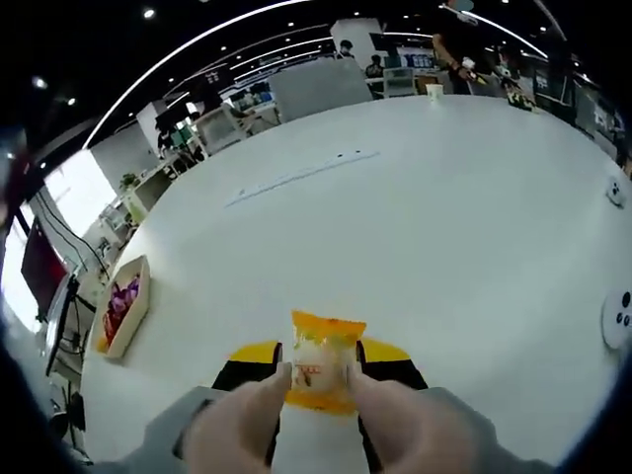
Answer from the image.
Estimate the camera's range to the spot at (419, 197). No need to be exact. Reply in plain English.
Somewhere near 9 in.
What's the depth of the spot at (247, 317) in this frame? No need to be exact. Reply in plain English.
The camera is 7 in from the spot at (247, 317).
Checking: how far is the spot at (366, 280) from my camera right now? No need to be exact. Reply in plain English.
Around 7 in.
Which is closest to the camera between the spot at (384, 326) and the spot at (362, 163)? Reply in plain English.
That's the spot at (384, 326).
